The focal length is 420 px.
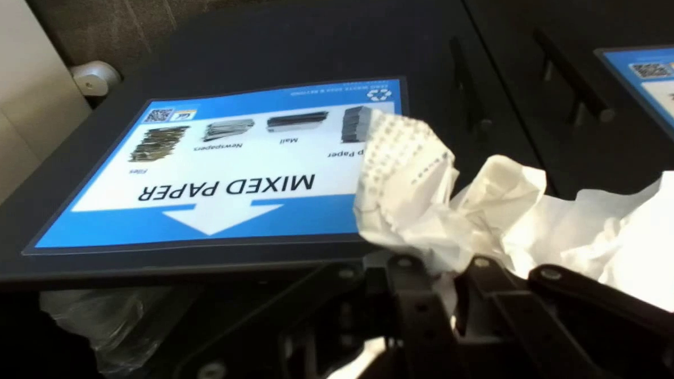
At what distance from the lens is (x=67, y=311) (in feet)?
1.181

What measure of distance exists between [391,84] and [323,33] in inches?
7.48

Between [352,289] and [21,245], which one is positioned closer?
[352,289]

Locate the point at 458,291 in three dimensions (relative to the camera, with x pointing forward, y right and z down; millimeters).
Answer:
(132, 39, 33)

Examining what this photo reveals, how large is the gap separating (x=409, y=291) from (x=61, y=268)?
0.945 feet

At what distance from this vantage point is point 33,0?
0.830 metres

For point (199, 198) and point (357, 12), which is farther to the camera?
point (357, 12)

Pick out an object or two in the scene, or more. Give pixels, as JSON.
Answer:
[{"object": "crumpled white paper", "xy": [484, 218]}]

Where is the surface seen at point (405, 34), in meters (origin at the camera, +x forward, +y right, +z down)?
(0.514, 0.086, -0.192)

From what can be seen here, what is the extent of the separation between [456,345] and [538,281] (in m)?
0.046

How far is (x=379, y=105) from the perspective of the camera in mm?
392

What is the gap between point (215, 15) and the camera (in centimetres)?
69.8

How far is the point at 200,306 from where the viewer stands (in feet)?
1.648

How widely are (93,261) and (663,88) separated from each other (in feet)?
1.524

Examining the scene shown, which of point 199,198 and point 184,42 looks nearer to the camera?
point 199,198

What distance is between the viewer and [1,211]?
1.177 ft

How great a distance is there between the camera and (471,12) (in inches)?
21.13

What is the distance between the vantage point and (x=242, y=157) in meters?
0.362
